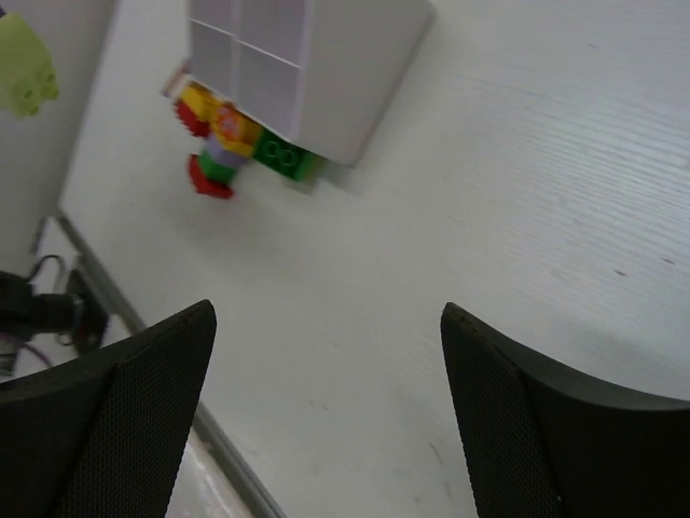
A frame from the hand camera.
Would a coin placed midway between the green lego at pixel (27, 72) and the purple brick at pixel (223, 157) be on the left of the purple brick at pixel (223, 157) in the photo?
yes
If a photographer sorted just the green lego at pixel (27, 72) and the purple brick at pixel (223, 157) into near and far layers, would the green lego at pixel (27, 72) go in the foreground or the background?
the foreground
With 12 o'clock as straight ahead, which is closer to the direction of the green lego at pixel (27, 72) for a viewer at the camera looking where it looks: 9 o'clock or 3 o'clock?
9 o'clock
